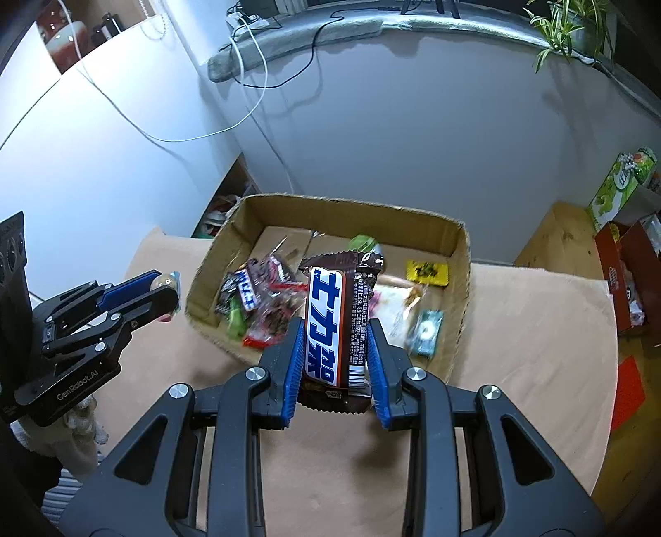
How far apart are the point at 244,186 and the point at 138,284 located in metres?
0.72

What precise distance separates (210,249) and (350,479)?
11.13 inches

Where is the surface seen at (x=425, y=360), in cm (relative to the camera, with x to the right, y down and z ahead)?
(8.7, 9.3, 21.4)

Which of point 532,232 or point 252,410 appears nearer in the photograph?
point 252,410

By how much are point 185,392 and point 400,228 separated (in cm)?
23.4

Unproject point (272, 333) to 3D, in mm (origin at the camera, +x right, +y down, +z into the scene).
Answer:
(-55, 67, 224)

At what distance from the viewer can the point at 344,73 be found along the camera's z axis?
0.43 metres

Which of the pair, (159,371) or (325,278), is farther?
(159,371)

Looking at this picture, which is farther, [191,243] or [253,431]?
[191,243]

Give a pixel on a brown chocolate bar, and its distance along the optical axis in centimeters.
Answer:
[330, 322], 10.5 centimeters

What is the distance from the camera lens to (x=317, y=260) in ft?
0.39

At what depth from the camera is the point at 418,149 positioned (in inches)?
22.08

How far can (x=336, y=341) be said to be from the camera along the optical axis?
0.10 m

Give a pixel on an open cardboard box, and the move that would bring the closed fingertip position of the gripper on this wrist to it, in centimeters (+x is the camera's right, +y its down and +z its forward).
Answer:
(458, 264), offset (11.8, -3.3, 9.0)

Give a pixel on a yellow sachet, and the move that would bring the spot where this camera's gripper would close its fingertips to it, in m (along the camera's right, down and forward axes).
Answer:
(427, 272), offset (0.095, -0.024, 0.115)

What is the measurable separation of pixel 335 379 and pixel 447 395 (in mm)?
52

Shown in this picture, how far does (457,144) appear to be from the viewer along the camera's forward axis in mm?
508

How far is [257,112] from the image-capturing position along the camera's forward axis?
563 millimetres

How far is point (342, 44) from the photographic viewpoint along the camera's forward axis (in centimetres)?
36.8

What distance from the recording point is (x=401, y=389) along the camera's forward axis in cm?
7.3
